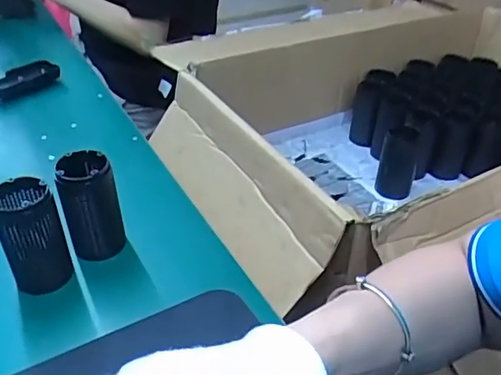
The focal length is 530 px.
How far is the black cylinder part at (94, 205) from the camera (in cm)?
52.9
